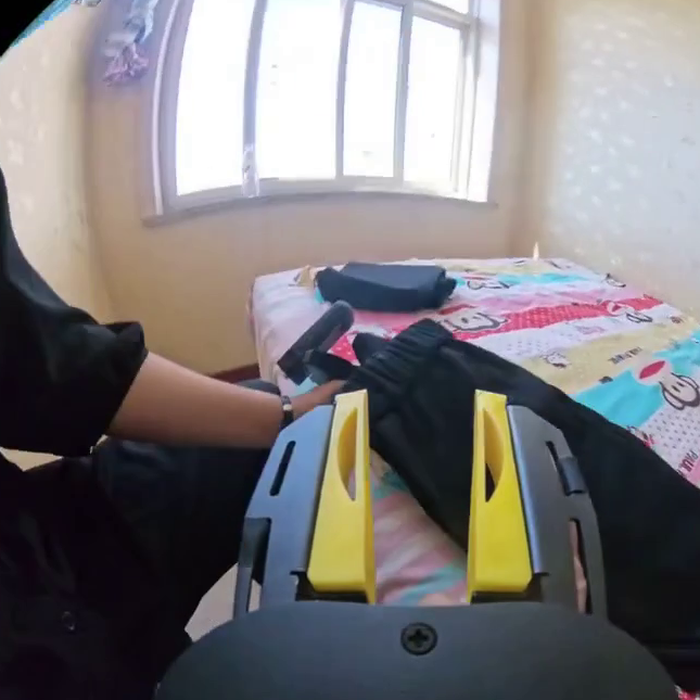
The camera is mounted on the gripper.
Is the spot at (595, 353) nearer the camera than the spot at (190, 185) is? Yes.
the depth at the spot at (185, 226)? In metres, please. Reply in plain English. The photo places the spot at (185, 226) at a depth of 1.28 m.
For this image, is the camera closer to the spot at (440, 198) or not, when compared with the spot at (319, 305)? No.
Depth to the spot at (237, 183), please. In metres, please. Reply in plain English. Relative to the camera, the spot at (237, 183) sits at a depth of 1.37 m.
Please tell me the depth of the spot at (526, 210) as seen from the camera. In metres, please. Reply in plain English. From the viewpoint of this photo, the spot at (526, 210) is 1.65 m away.
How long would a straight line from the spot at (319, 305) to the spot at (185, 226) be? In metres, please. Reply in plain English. Going straight from the spot at (319, 305) to the spot at (185, 226) covers 1.01 m.
